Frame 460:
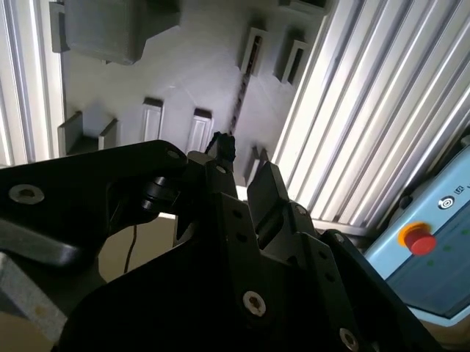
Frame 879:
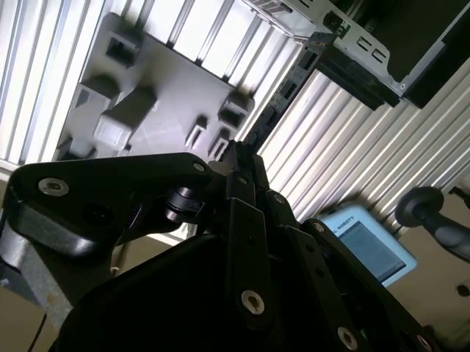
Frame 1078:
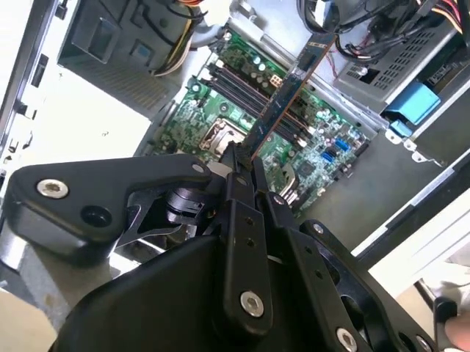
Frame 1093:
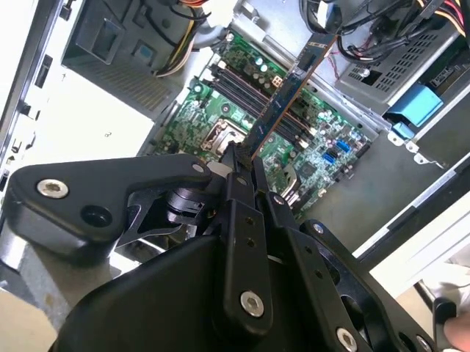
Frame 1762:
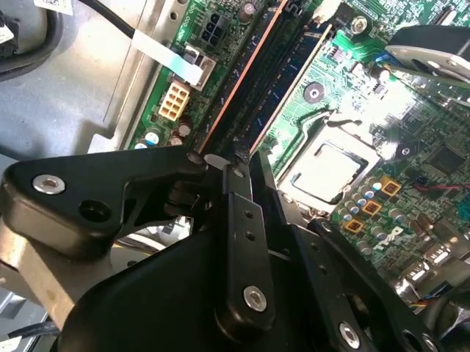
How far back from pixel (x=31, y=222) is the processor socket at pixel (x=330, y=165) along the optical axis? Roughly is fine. ~5 in
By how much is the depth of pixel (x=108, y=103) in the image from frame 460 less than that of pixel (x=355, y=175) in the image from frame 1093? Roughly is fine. 5 in
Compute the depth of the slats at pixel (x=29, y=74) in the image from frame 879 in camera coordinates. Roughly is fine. ~14 in
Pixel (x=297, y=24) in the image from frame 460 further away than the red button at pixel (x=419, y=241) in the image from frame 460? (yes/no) no
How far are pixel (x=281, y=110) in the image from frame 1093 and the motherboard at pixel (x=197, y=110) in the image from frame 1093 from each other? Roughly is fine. ~10 in
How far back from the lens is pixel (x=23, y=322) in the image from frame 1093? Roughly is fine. ~72 in
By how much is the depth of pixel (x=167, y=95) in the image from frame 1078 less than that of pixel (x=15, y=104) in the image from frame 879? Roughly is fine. 2 in
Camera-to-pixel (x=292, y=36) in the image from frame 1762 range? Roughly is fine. ~6 in
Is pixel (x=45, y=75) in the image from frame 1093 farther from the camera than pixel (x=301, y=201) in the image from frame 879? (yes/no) no
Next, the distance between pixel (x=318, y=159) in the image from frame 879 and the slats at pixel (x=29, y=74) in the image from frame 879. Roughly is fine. ~16 in
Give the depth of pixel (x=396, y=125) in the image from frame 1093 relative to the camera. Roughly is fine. ~10 in
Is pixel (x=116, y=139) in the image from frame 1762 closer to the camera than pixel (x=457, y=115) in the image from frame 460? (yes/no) yes
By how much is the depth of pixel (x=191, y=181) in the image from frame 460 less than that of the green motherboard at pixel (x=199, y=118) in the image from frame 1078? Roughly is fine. 11 in
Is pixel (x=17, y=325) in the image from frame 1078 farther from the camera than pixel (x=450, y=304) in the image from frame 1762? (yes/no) yes
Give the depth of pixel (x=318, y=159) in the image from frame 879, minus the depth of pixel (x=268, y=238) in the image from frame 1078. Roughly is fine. 13 in
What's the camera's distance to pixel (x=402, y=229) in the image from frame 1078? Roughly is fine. ~11 in
